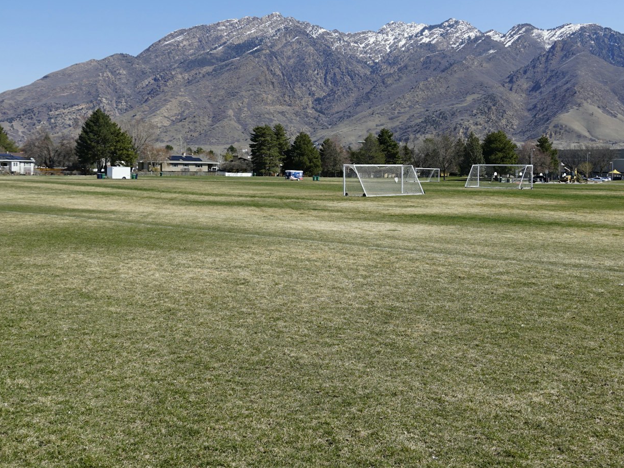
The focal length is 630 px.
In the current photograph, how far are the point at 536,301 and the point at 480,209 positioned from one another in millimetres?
22745

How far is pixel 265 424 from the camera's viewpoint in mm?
4842

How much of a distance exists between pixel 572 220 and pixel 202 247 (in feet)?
52.1

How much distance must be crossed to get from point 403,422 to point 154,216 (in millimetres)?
21788

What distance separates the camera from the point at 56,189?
51376 millimetres

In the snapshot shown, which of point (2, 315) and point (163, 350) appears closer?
point (163, 350)

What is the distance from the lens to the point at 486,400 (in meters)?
5.19

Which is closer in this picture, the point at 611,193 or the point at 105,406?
the point at 105,406

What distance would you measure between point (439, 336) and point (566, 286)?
157 inches

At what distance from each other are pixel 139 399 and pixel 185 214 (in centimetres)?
2114

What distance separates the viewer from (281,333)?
24.6ft

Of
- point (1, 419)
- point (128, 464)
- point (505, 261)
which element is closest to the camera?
point (128, 464)

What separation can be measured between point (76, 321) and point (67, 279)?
317cm

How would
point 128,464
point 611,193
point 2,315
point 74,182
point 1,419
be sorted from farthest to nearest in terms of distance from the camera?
point 74,182 → point 611,193 → point 2,315 → point 1,419 → point 128,464

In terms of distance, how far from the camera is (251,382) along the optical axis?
5.79 m

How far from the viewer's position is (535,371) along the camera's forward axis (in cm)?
586

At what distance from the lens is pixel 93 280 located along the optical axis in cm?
1096

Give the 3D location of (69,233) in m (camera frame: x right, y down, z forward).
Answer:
(-6.73, -0.04, 18.55)

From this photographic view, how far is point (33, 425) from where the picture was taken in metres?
4.96

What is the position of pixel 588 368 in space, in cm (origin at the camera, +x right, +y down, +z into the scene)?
(267, 130, 593)

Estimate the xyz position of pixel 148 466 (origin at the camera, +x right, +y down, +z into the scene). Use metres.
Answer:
(-1.02, 1.48, 4.24)

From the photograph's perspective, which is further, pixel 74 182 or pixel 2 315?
pixel 74 182

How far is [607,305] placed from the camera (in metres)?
8.70
